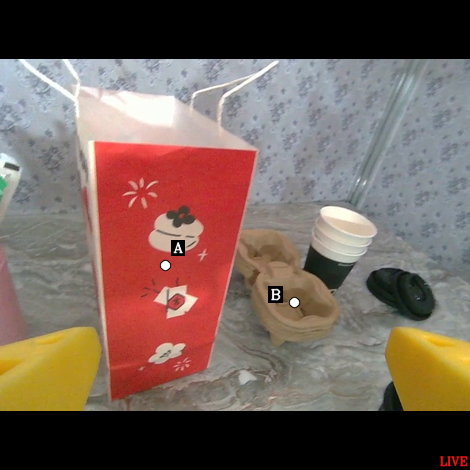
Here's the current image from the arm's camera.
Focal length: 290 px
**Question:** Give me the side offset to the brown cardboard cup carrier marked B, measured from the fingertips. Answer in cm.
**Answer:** right 7.9

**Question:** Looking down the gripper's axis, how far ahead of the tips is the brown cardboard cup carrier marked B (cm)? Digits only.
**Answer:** 28.1

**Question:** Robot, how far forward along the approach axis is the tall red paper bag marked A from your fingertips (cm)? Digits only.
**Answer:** 12.8

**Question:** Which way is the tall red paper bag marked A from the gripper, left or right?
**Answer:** left

